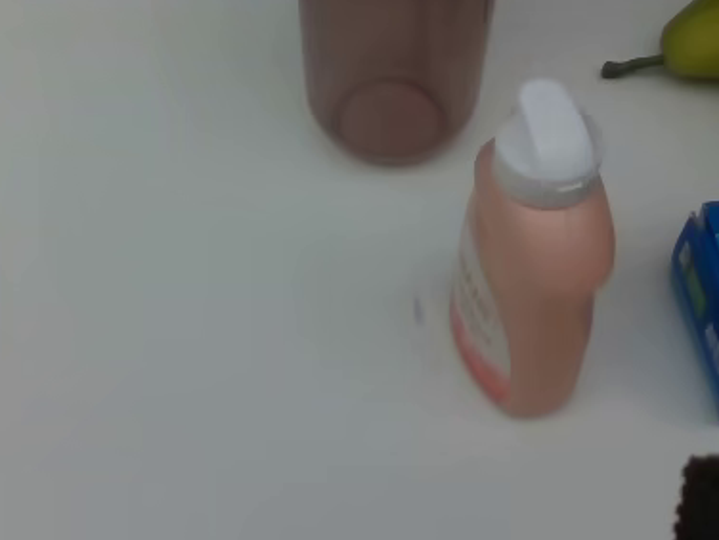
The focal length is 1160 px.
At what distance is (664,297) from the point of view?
13.30 inches

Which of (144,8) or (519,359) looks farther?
(144,8)

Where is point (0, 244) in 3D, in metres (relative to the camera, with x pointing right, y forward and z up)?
(-0.107, 0.340, 0.007)

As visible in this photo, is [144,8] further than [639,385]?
Yes

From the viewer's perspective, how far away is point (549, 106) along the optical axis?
0.26 m

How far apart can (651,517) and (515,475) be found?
0.112 feet

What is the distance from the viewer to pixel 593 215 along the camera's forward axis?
0.841ft

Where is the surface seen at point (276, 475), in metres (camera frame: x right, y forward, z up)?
(-0.022, 0.306, -0.053)

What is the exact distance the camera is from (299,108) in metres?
0.37

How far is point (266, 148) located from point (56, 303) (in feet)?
0.27

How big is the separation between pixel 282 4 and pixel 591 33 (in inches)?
4.09

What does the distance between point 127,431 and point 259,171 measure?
92mm

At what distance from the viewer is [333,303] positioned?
0.33m

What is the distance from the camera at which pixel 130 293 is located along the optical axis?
0.33m

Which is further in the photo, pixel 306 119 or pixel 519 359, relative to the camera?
pixel 306 119

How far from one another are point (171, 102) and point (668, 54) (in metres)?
0.16

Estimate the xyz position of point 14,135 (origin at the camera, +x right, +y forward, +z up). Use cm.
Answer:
(-10.9, 36.1, 4.3)

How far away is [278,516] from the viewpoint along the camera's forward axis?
30.1cm

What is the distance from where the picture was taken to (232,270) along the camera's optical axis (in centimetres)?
33.8

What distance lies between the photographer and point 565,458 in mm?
313

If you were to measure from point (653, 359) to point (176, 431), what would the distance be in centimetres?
13.1
